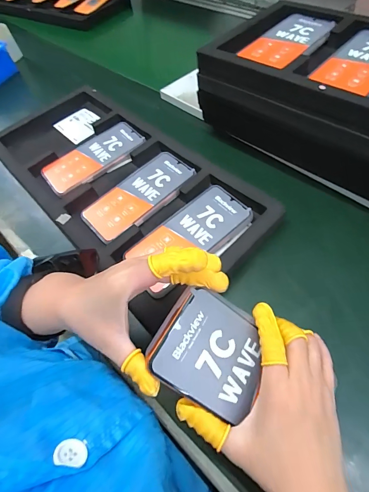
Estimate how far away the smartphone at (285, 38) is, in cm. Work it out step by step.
Edge pixels: (236, 54), (335, 22)
True span across the view: about 15.1 cm
Span in the image = sqrt((335 - 236)^2 + (54 - 22)^2) = 104 px
Focal length: about 300 px
Distance from the camera = focal length * true span / span in the image = 300 * 15.1 / 104 = 43.6 cm
